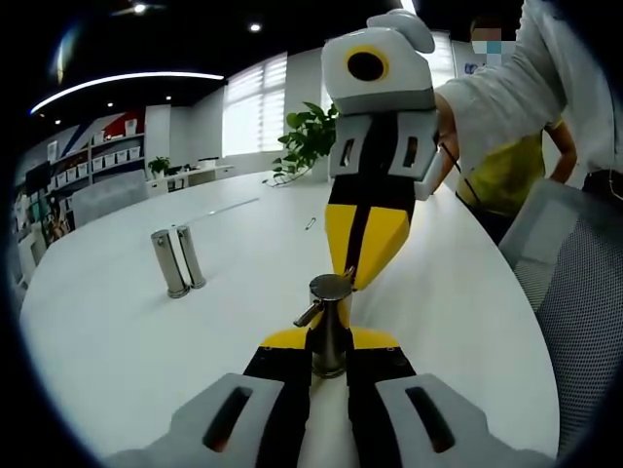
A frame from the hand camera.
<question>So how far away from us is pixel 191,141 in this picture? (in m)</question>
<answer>3.969 m.</answer>
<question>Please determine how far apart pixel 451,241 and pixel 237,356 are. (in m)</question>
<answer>0.333 m.</answer>
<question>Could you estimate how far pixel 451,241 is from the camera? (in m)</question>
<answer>0.297 m.</answer>
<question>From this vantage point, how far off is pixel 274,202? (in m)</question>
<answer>0.500 m.</answer>
